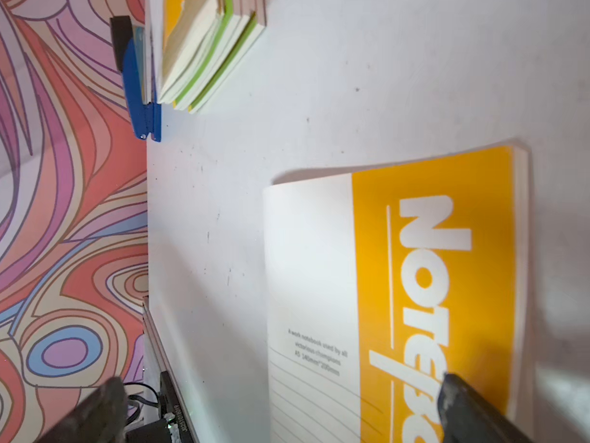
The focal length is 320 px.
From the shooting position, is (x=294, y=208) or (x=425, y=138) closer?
(x=425, y=138)

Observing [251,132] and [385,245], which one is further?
[251,132]

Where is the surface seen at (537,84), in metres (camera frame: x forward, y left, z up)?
(0.088, -0.066, 0.035)

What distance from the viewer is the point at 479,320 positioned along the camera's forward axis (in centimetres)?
10.6

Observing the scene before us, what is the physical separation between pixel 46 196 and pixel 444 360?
2.136 feet

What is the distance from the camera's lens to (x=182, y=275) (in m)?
0.40

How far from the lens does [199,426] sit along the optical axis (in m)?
0.38

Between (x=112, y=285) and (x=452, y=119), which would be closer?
(x=452, y=119)

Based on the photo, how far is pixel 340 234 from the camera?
0.16 metres

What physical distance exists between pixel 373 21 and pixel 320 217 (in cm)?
8.6

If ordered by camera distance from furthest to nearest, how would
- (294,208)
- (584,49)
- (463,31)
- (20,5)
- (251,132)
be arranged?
(20,5) → (251,132) → (294,208) → (463,31) → (584,49)

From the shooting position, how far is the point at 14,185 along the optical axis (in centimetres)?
51.8

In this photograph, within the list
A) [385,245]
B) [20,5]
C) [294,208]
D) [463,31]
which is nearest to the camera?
[463,31]

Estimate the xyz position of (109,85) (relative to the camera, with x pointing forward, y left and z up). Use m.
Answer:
(0.560, 0.331, 0.226)

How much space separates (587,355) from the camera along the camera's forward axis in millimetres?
84

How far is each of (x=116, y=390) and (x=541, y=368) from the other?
118 mm

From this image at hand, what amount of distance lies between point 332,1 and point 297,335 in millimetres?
167

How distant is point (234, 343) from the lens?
10.85 inches

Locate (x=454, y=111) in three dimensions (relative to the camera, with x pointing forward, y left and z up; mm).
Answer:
(108, -53, 34)

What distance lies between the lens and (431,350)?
121 millimetres

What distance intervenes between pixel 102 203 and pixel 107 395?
0.60m

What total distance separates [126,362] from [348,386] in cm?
68.0

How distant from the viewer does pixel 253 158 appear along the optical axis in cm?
22.8
